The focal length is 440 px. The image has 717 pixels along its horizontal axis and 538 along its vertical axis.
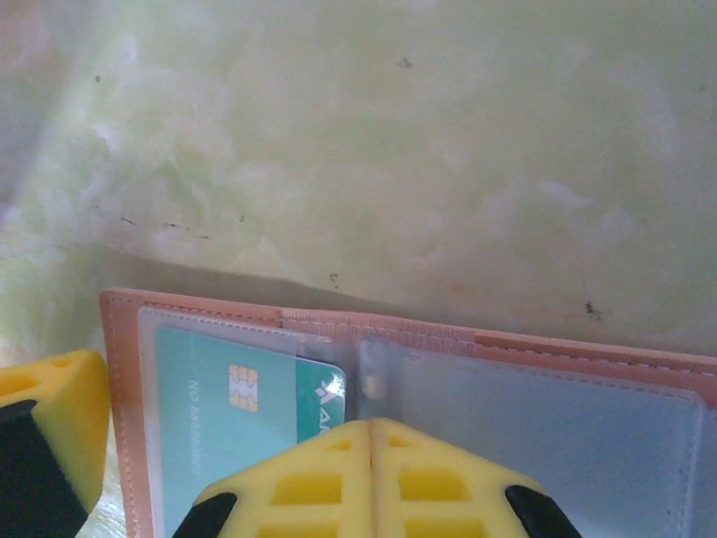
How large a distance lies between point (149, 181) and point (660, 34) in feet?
0.389

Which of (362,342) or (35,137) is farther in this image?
(35,137)

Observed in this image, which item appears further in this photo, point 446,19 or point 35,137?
point 35,137

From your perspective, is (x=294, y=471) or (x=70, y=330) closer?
(x=294, y=471)

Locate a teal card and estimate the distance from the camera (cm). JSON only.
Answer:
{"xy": [230, 420], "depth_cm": 11.5}

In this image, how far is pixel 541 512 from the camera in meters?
0.057

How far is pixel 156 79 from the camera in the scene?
11.3cm

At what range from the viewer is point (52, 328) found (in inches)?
5.81

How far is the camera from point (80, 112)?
0.126 m

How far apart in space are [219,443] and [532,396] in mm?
82

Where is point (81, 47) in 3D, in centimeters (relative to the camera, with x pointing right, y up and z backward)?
(-7.9, 6.3, -12.2)

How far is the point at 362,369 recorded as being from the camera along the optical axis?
9.9cm

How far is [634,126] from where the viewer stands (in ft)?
0.241

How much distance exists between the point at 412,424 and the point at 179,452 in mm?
72

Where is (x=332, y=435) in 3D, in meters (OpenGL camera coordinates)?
(-0.006, -0.031, -0.082)

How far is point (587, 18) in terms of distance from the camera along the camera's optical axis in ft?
0.242

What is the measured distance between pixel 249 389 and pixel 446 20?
0.309 feet

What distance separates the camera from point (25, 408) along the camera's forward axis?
91mm
